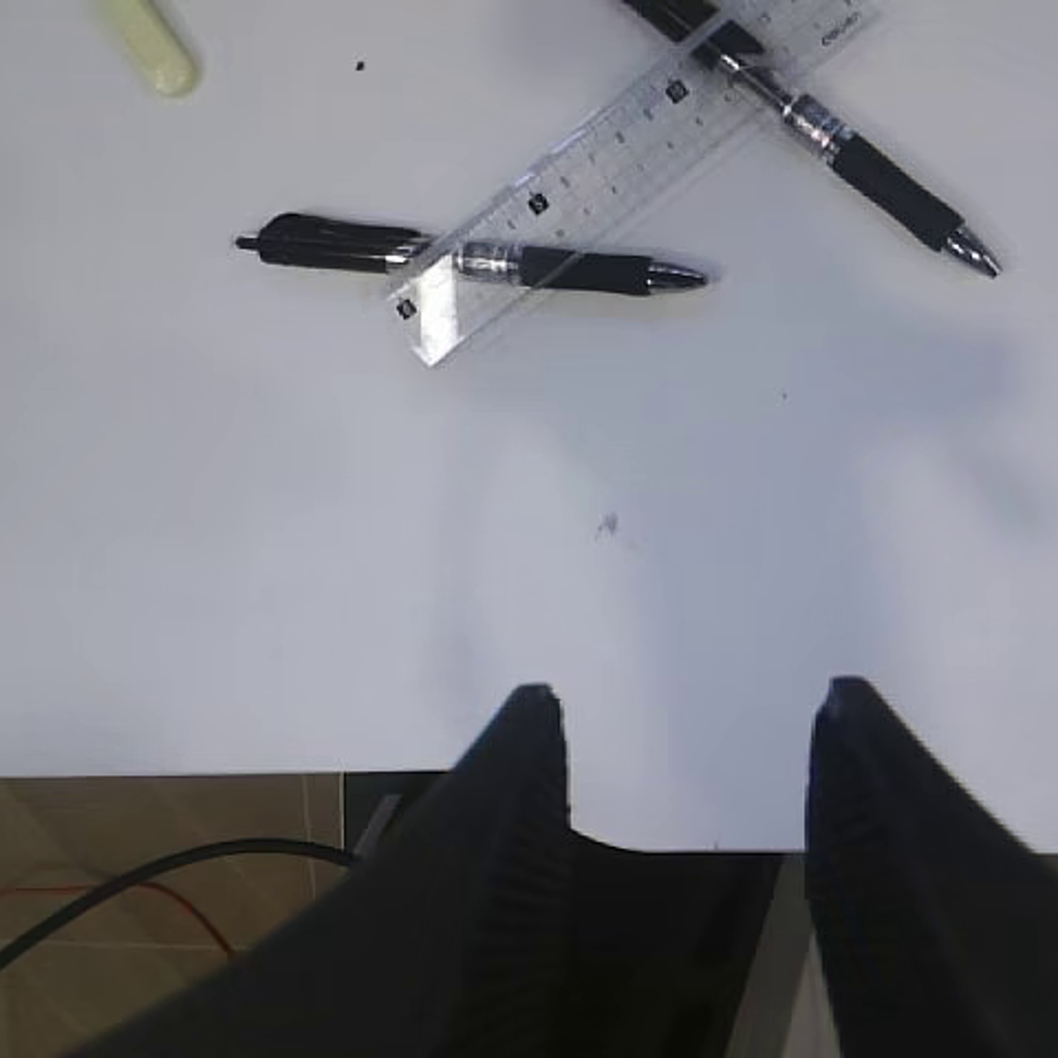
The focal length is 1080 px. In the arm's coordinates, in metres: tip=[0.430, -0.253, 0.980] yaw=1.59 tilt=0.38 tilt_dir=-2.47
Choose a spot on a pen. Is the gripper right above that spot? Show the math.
Pen: pixel (732, 49)
Going straight down, the gripper lands at: (826, 496)
Offset right in the image ≈ -0.028 m
Offset up in the image ≈ 0.123 m
Image right, in the arm's axes = (cos(yaw), sin(yaw)) = (cos(1.59), sin(1.59)) = (-0.019, 1.000)
Image up, in the arm's axes = (-sin(yaw), cos(yaw)) = (-1.000, -0.019)
Move = offset right × image right + offset up × image up = -0.028 × (-0.019, 1.000) + 0.123 × (-1.000, -0.019) = (-0.122, -0.030) m
Goal = tip + move = (0.430, -0.253) + (-0.122, -0.030) = (0.308, -0.283) m
Length of the move = √((-0.122)² + (-0.030)²) = 0.126 m
Lined up (within 0.02 m)? 0.126 ≥ 0.02, so no
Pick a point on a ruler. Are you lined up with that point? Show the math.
Ruler: pixel (682, 109)
Going straight down, the gripper lands at: (826, 496)
Offset right in the image ≈ -0.042 m
Offset up in the image ≈ 0.107 m
Image right, in the arm's axes = (cos(yaw), sin(yaw)) = (cos(1.59), sin(1.59)) = (-0.019, 1.000)
Image up, in the arm's axes = (-sin(yaw), cos(yaw)) = (-1.000, -0.019)
Move = offset right × image right + offset up × image up = -0.042 × (-0.019, 1.000) + 0.107 × (-1.000, -0.019) = (-0.106, -0.044) m
Goal = tip + move = (0.430, -0.253) + (-0.106, -0.044) = (0.324, -0.297) m
Length of the move = √((-0.106)² + (-0.044)²) = 0.115 m
Lined up (within 0.02 m)? 0.115 ≥ 0.02, so no
